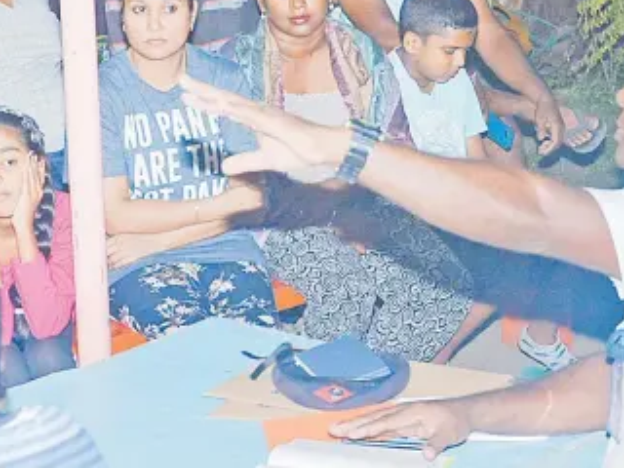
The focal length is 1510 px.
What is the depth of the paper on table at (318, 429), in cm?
283.2
